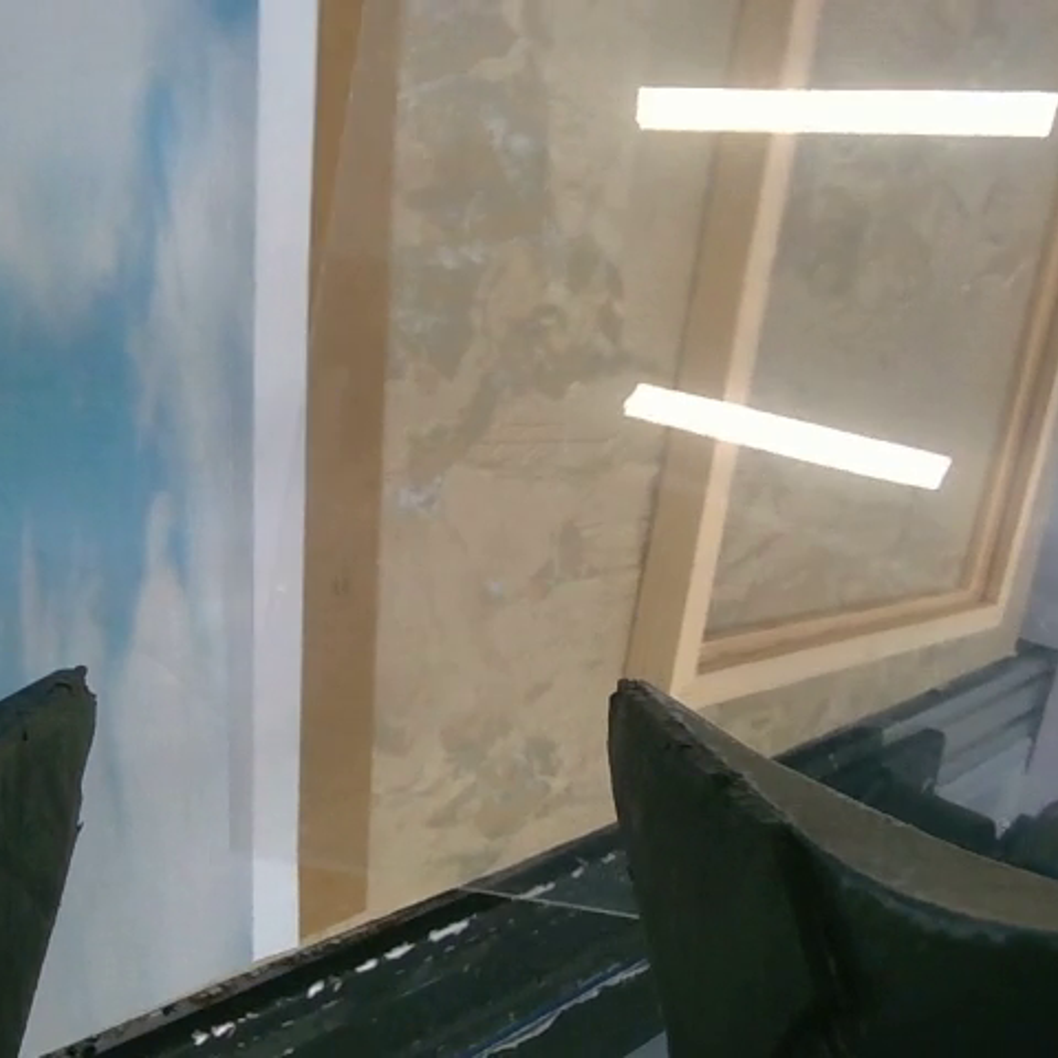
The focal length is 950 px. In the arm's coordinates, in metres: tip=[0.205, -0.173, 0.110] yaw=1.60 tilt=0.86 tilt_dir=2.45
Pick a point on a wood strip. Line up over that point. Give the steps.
Wood strip: pixel (671, 605)
Spot straight below the gripper: (118, 566)
Gap right in the picture ≈ 0.202 m
Gap up in the picture ≈ -0.045 m
Picture right, in the arm's axes = (cos(yaw), sin(yaw)) = (cos(1.60), sin(1.60)) = (-0.029, 1.000)
Picture up, in the arm's axes = (-sin(yaw), cos(yaw)) = (-1.000, -0.029)
Move = gap right × picture right + gap up × picture up = 0.202 × (-0.029, 1.000) + (-0.045) × (-1.000, -0.029) = (0.039, 0.203) m
Target = tip + move = (0.205, -0.173) + (0.039, 0.203) = (0.244, 0.030) m
Distance to move = √(0.039² + 0.203²) = 0.207 m
Lined up before moving (within 0.02 m)? 0.207 ≥ 0.02, so no
